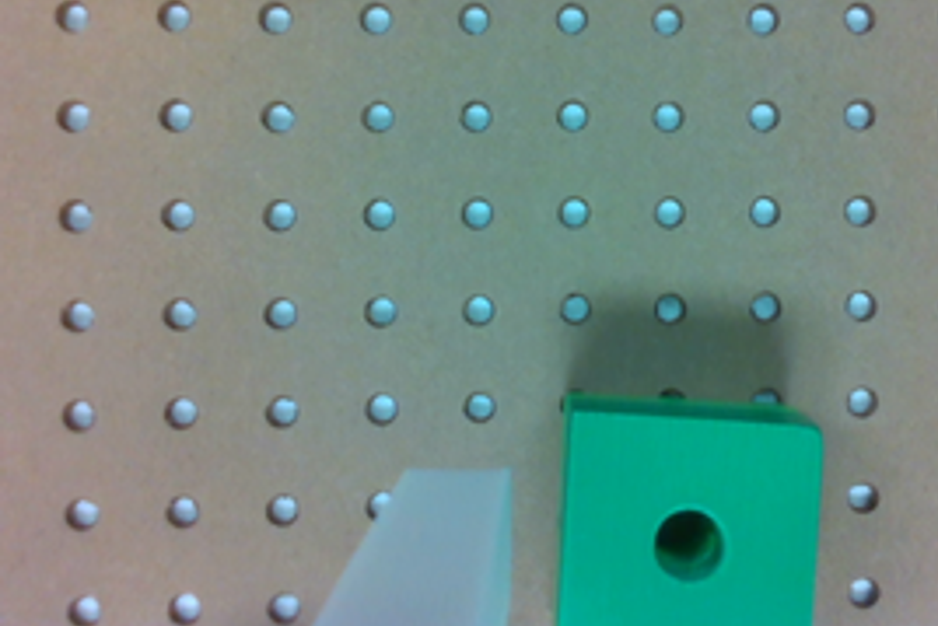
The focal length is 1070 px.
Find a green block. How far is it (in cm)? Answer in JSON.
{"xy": [691, 515], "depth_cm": 26.3}
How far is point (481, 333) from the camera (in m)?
0.272
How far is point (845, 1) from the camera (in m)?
0.276
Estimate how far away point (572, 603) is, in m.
0.243
